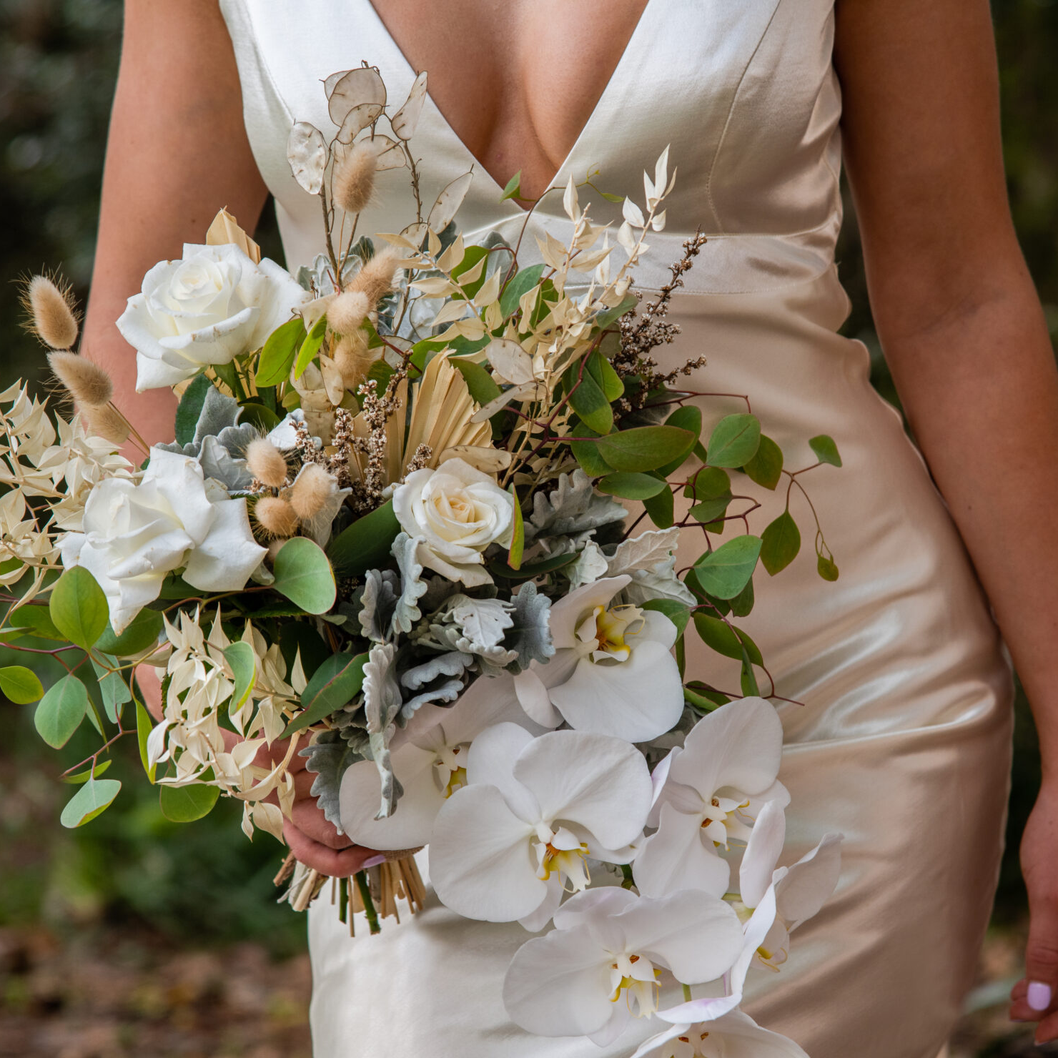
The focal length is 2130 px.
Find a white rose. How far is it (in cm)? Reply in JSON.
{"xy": [161, 535], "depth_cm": 89.2}
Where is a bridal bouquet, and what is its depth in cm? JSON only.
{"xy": [410, 595], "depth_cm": 91.8}
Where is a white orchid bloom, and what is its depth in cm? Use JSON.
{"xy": [617, 958], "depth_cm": 94.5}
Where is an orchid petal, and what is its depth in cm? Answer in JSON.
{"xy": [483, 856], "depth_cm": 95.6}
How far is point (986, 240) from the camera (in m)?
1.26
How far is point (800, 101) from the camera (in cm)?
117.8
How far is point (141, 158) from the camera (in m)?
1.24
